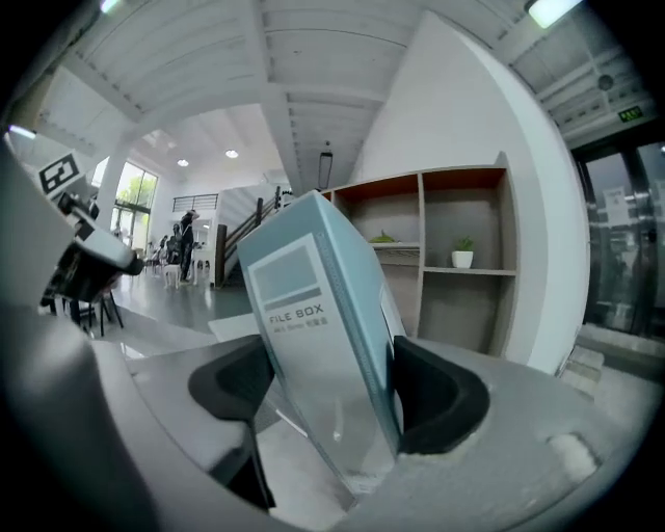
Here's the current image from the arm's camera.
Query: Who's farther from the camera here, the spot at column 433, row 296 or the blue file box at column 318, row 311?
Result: The spot at column 433, row 296 sits farther back.
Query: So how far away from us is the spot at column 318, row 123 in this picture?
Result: I'd estimate 1.76 meters.
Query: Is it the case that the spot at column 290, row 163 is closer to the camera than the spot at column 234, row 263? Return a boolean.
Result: True
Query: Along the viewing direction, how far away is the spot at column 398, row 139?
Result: Depth: 1.02 meters.
